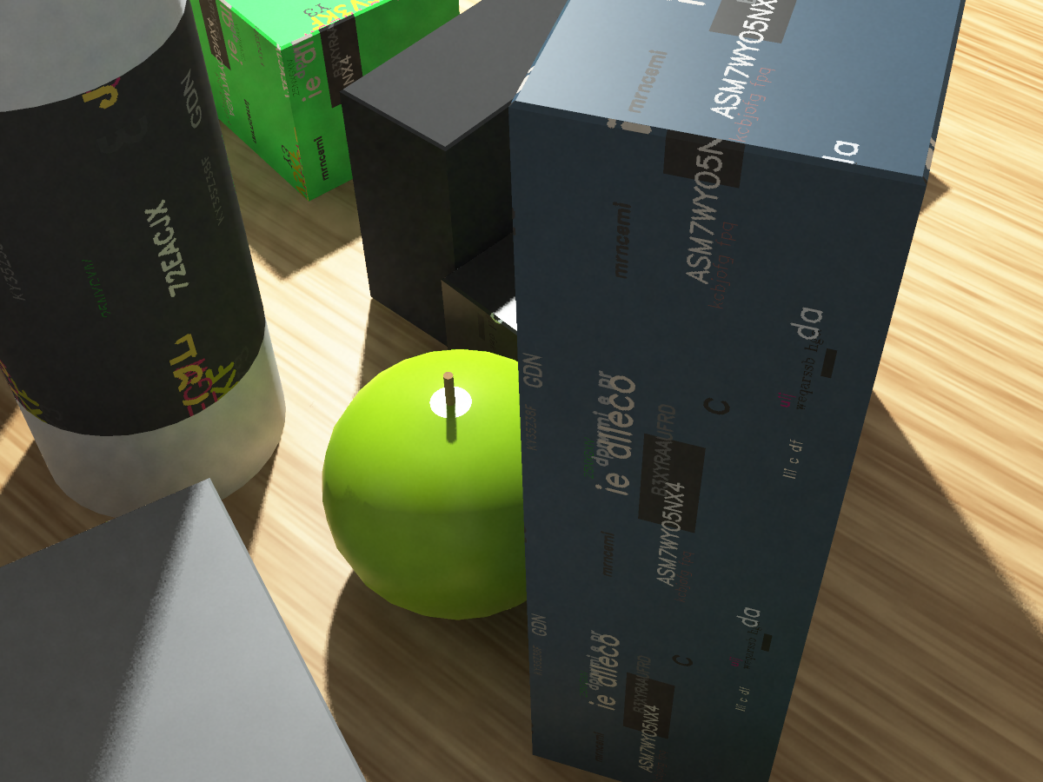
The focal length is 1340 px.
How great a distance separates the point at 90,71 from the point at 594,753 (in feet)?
0.66

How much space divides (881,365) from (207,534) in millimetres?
225

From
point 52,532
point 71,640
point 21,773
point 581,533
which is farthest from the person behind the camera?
point 52,532

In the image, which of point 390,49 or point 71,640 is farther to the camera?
point 390,49

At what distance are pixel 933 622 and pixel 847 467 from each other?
0.17 meters

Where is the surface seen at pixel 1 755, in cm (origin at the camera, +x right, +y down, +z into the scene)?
(-11.4, 8.0, 29.2)

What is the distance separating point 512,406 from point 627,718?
0.08 meters

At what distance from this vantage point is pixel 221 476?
15.69 inches

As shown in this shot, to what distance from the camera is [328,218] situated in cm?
48.8

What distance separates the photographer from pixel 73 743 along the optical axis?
294 mm

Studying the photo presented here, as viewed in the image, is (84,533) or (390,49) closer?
(84,533)

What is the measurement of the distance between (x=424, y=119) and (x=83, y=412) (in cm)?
12.5

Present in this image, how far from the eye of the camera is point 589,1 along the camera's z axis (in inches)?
8.20

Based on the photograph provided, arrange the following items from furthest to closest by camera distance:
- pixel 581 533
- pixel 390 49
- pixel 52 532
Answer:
pixel 390 49 → pixel 52 532 → pixel 581 533

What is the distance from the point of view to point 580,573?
0.28m

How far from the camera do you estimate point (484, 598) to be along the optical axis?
0.34m

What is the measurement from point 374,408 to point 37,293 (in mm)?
87

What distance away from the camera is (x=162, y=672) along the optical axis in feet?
1.00

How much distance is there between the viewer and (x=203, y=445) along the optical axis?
38.5cm

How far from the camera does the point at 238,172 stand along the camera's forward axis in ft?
1.66

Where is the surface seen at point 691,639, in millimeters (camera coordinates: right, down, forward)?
(36, 52, 281)

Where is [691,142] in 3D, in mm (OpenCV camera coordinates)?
(24, -35, 187)
